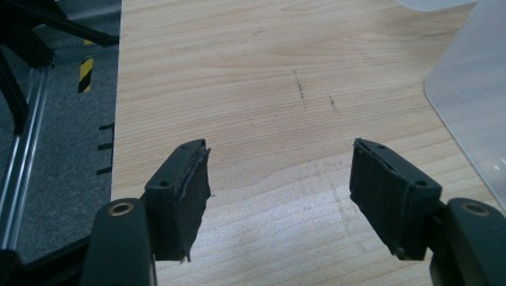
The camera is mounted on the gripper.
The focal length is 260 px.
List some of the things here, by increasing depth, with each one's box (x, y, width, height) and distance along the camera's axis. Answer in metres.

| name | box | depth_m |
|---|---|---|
| black metal stand | [350, 139, 156, 146] | 0.069 |
| black metal stand | [0, 139, 210, 147] | 0.070 |
| clear plastic container | [425, 0, 81, 209] | 0.162 |

